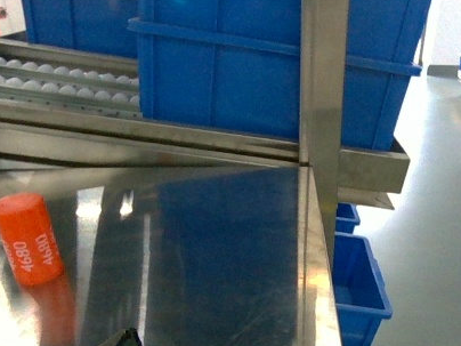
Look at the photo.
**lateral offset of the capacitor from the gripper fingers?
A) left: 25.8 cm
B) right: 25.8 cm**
A

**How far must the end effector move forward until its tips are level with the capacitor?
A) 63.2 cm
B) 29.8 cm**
B

